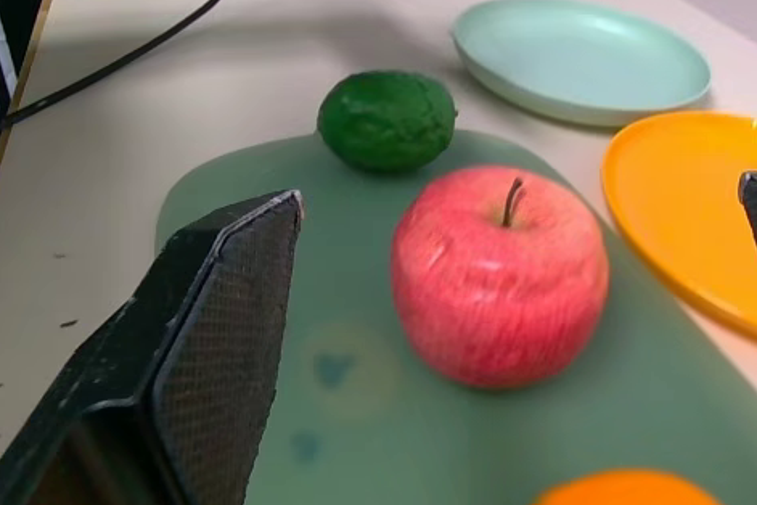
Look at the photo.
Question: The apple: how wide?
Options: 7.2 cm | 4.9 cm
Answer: 7.2 cm

